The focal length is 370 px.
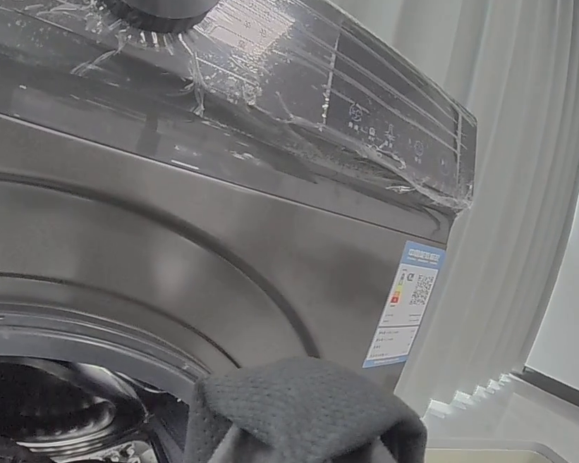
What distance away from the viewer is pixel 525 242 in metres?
1.498

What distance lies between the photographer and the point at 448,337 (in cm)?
128.4

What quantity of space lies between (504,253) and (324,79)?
4.824ft

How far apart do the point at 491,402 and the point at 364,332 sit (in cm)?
186.5

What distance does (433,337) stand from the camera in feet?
3.990

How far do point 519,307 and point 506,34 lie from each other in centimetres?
133.5

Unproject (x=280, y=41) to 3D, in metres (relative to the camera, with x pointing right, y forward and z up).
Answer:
(-0.005, 0.174, 0.098)

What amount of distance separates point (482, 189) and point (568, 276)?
4.636 feet

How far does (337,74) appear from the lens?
0.199 metres

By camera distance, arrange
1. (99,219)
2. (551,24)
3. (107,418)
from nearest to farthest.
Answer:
(99,219), (107,418), (551,24)

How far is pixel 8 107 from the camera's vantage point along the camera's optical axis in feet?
0.388

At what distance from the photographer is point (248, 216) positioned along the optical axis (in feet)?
0.637

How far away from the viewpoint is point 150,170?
15.9 centimetres

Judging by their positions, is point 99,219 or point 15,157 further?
point 99,219

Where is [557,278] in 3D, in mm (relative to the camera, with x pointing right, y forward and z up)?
(1673, 1997, -339)

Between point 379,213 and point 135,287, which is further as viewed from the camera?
point 379,213

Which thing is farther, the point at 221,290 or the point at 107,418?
the point at 107,418

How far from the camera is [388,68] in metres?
0.227

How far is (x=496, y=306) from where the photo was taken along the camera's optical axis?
1.500 meters

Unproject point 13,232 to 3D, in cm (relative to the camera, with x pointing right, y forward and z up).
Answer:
(-12.3, 14.0, -0.4)

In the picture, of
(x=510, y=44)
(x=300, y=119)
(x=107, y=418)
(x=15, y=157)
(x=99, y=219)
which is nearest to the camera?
(x=15, y=157)

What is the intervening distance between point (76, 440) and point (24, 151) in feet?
1.834

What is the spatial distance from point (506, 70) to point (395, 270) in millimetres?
1168
